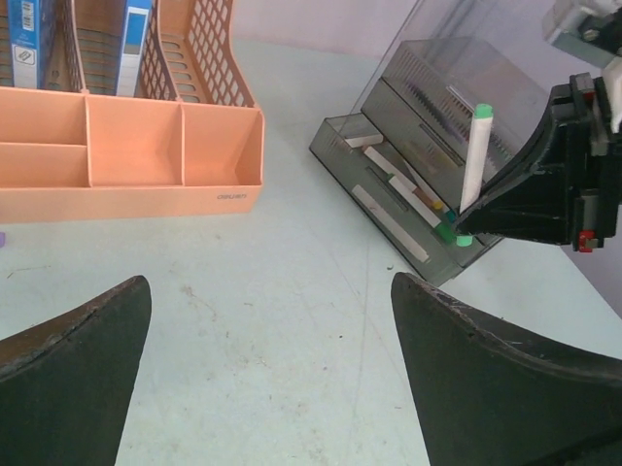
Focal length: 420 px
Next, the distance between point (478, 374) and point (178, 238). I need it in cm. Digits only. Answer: 34.0
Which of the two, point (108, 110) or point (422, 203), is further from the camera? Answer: point (422, 203)
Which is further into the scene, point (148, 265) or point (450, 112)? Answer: point (450, 112)
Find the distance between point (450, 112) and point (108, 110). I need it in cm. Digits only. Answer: 36.1
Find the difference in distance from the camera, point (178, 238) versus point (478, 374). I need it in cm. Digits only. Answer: 29.8
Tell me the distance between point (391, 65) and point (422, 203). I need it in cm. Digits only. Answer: 17.7
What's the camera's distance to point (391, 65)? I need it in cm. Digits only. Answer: 52.0
